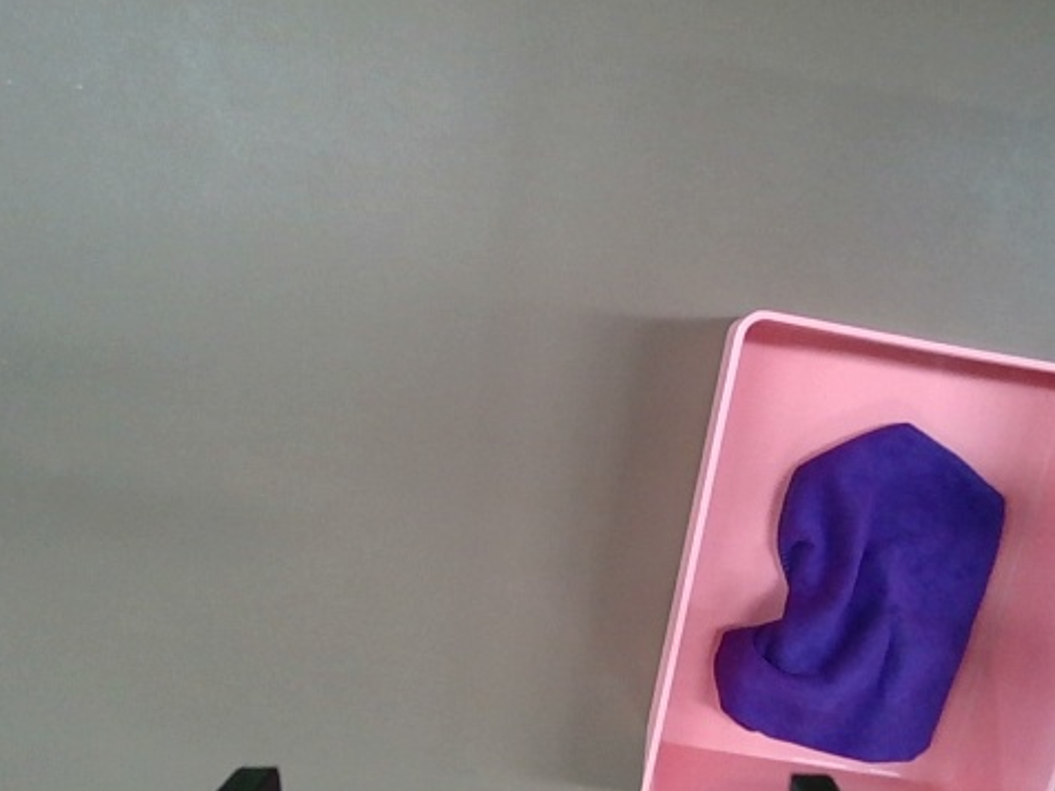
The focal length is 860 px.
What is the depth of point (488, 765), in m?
0.623
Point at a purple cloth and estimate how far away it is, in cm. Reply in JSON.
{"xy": [889, 526], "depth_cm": 55.8}
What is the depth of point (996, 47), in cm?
49.2
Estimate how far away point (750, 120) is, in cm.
50.5
